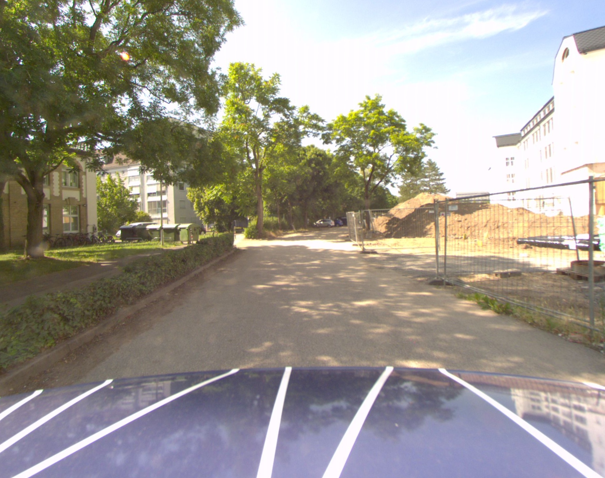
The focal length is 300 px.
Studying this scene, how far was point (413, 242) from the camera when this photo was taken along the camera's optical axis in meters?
18.1

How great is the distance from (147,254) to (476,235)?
1895cm

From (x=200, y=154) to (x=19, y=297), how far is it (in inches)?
230

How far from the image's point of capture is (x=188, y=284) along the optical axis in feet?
26.0

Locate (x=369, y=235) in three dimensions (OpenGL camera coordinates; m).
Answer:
(5.07, 0.36, -23.08)

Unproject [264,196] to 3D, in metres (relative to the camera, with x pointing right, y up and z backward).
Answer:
(-3.47, 3.86, -26.68)

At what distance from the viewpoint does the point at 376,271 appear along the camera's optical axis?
995 centimetres

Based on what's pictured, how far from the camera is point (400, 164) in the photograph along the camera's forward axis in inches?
858

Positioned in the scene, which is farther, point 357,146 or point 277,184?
point 277,184

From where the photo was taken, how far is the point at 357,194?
72962 mm

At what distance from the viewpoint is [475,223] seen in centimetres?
1987

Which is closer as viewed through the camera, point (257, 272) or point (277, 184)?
point (257, 272)

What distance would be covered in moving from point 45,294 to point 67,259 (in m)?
7.98

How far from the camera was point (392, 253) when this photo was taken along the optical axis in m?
14.5

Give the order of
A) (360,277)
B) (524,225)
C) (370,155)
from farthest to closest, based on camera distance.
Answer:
(370,155) > (524,225) > (360,277)

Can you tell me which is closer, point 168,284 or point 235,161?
point 168,284

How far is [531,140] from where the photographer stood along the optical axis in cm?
5892

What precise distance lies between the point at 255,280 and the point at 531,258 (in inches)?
414

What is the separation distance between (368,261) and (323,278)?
4.06m

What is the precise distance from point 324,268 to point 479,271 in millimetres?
4750

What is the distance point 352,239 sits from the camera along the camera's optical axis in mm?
20938

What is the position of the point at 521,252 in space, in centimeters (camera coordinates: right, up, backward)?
(907, -52, -1294)

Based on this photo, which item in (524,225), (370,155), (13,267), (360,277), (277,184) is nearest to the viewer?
(360,277)
